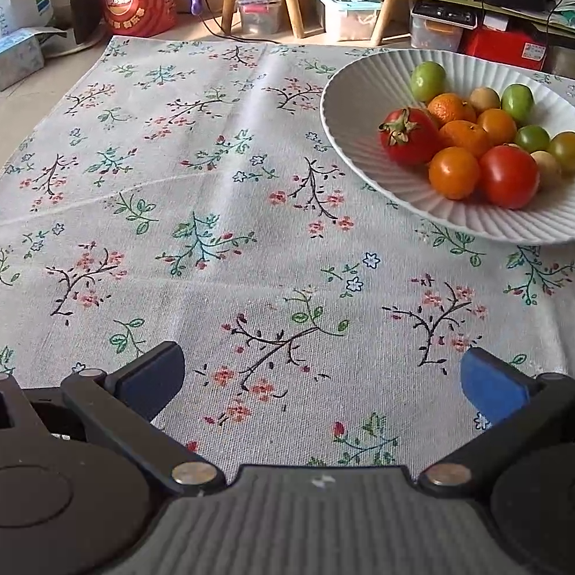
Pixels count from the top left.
**If a waterline drawn on the image rose steadily from its bottom edge, which of the green fruit at pixel [427, 80] or the orange at pixel [452, 167] would it reach first?**
the orange

**If the camera were level and pointing due south, would the red tomato at pixel [510, 175] be toward the west or east?**
west

